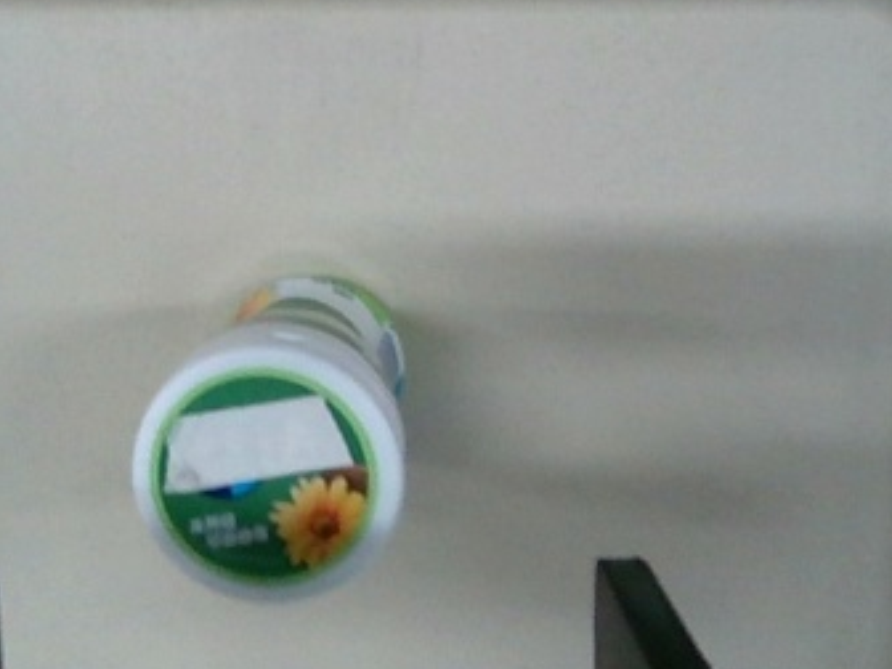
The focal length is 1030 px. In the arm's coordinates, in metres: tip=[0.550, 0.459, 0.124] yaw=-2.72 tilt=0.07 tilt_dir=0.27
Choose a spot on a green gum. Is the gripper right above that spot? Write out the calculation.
Green gum: at (272, 476)
Where the gripper would land: (335, 455)
Offset right in the image ~ -0.013 m
Offset up in the image ~ -0.004 m
Image right, in the arm's axes = (cos(yaw), sin(yaw)) = (cos(-2.72), sin(-2.72)) = (-0.912, -0.409)
Image up, in the arm's axes = (-sin(yaw), cos(yaw)) = (0.409, -0.912)
Move = offset right * image right + offset up * image up = -0.013 * (-0.912, -0.409) + (-0.004) * (0.409, -0.912) = (0.010, 0.009) m
Target = tip + move = (0.550, 0.459) + (0.010, 0.009) = (0.560, 0.468) m
Distance to move = sqrt(0.010**2 + 0.009**2) = 0.013 m
Lined up (within 0.02 m)? 0.013 < 0.02, so yes
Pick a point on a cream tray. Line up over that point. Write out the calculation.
Cream tray: at (672, 192)
Where the gripper would land: (335, 455)
Offset right in the image ~ 0.084 m
Offset up in the image ~ 0.042 m
Image right, in the arm's axes = (cos(yaw), sin(yaw)) = (cos(-2.72), sin(-2.72)) = (-0.912, -0.409)
Image up, in the arm's axes = (-sin(yaw), cos(yaw)) = (0.409, -0.912)
Move = offset right * image right + offset up * image up = 0.084 * (-0.912, -0.409) + 0.042 * (0.409, -0.912) = (-0.059, -0.073) m
Target = tip + move = (0.550, 0.459) + (-0.059, -0.073) = (0.491, 0.386) m
Distance to move = sqrt((-0.059)**2 + (-0.073)**2) = 0.094 m
Lined up before the move (within 0.02 m)? 0.094 >= 0.02, so no
